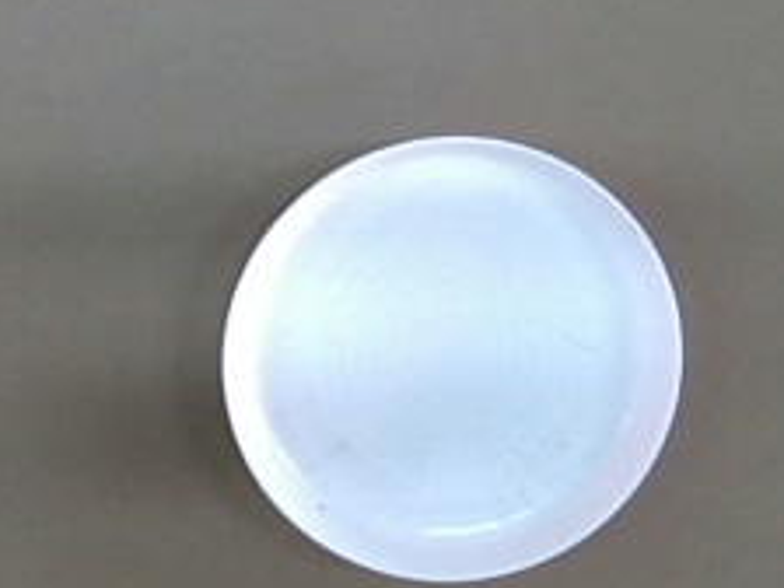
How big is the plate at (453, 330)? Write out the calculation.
Real size ~ 18.5 cm
Opposite edges: (222, 358), (680, 358)
Apparent size = 680 - 222 = 458 px
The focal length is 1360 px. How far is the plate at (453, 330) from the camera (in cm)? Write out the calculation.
Depth = focal length * real size / apparent size = 1360 * 18.5 / 458 = 54.9 cm
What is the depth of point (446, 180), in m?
0.551
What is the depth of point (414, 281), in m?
0.560
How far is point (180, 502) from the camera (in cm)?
57.7
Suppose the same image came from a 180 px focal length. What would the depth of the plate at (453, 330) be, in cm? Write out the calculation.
Depth = focal length * real size / apparent size = 180 * 18.5 / 458 = 7.3 cm
